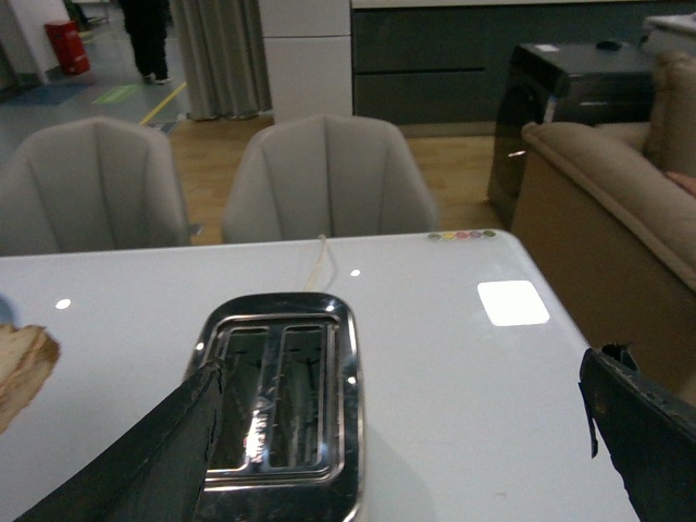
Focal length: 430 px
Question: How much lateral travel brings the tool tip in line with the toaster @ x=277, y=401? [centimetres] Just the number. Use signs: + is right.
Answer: -6.8

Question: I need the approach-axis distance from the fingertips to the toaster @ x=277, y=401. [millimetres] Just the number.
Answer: 177

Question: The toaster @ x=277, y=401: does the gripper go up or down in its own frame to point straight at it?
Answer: down

